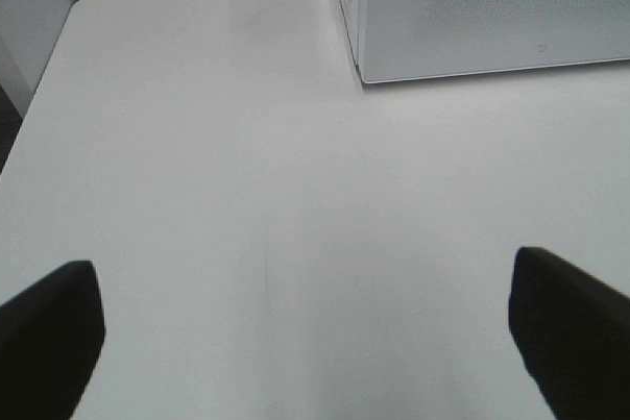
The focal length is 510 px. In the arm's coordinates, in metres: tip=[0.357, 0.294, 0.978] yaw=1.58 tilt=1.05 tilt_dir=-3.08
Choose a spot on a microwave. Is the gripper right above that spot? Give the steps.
Microwave: pixel (442, 0)
Where the gripper would land: below the picture
Offset right in the picture ≈ 0.118 m
Offset up in the picture ≈ 0.346 m
Picture right, in the arm's axes = (cos(yaw), sin(yaw)) = (cos(1.58), sin(1.58)) = (-0.009, 1.000)
Picture up, in the arm's axes = (-sin(yaw), cos(yaw)) = (-1.000, -0.009)
Move = offset right × picture right + offset up × picture up = 0.118 × (-0.009, 1.000) + 0.346 × (-1.000, -0.009) = (-0.347, 0.115) m
Target = tip + move = (0.357, 0.294) + (-0.347, 0.115) = (0.010, 0.409) m
Length of the move = √((-0.347)² + 0.115²) = 0.366 m
Lined up (within 0.02 m)? 0.366 ≥ 0.02, so no
